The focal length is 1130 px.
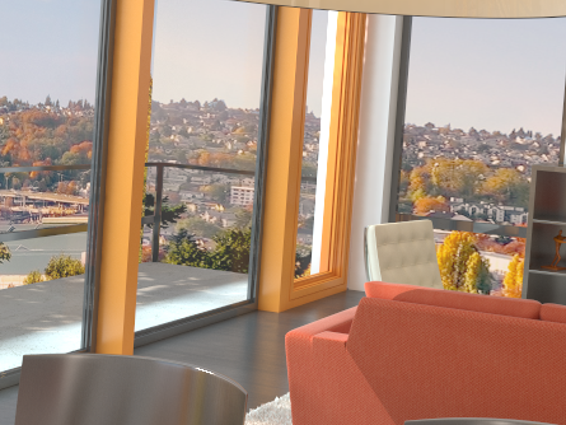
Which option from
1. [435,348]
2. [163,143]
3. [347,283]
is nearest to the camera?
[435,348]

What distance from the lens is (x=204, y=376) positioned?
2.15 m

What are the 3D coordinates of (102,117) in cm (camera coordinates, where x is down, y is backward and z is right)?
(-51, -613, -96)

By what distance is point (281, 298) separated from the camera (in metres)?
8.02

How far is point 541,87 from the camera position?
8.60m

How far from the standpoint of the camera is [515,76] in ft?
28.5

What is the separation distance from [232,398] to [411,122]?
718 centimetres

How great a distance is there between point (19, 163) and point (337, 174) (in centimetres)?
375

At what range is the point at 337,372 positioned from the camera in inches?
163

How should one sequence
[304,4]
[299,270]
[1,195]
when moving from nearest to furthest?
[304,4]
[1,195]
[299,270]

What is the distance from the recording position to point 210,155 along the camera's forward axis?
7277 mm

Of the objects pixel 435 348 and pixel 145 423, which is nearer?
pixel 145 423

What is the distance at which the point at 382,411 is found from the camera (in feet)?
13.5

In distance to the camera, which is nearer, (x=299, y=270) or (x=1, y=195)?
(x=1, y=195)

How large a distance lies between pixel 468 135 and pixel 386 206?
885 millimetres

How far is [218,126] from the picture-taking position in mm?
7326

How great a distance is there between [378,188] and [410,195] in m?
0.29

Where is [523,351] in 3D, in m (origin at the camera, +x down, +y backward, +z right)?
(0.47, -3.80, 0.82)

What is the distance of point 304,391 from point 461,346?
658 mm

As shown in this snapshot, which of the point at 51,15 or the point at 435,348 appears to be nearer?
the point at 435,348

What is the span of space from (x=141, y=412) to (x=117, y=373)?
0.29 ft

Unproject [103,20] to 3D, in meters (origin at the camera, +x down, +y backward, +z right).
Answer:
(-1.02, -6.08, -0.95)

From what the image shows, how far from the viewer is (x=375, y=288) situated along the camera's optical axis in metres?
4.10
